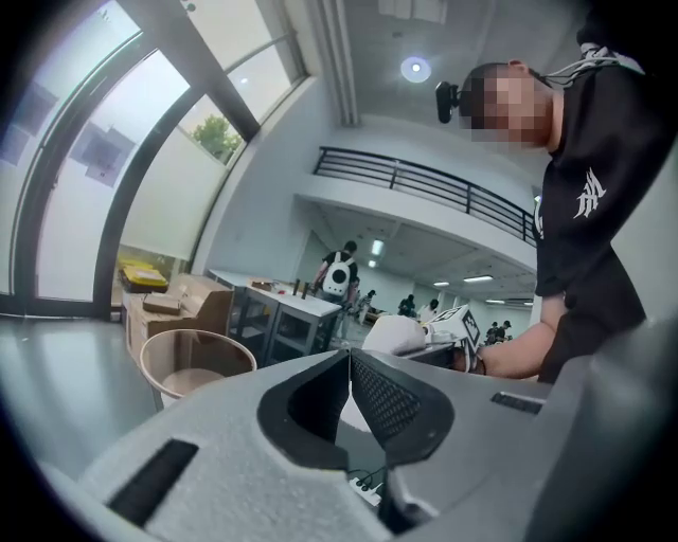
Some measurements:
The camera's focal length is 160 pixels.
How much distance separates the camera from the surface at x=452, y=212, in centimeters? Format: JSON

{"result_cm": 233.5}

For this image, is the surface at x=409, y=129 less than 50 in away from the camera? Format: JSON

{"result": false}

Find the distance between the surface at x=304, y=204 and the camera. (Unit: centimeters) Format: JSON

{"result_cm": 335.1}

